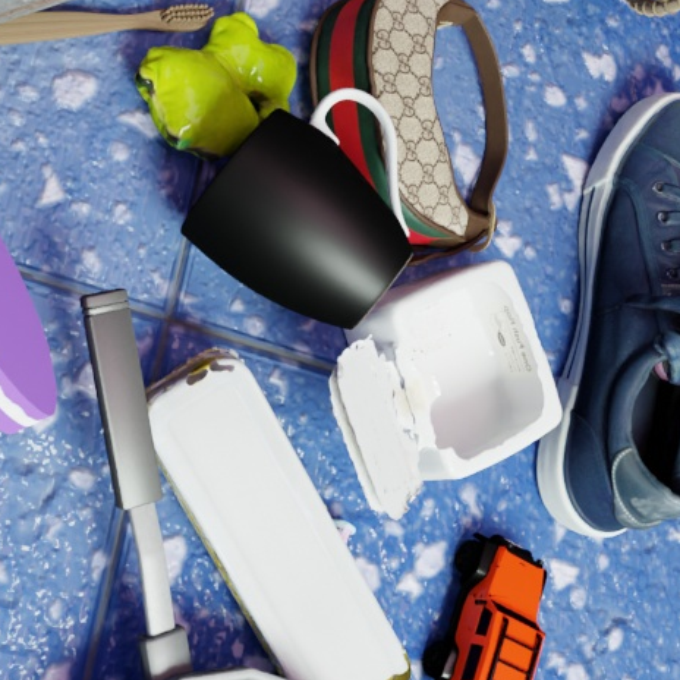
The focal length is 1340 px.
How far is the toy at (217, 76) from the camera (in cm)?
71.9
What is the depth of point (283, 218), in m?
0.648
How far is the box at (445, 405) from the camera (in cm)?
72.7
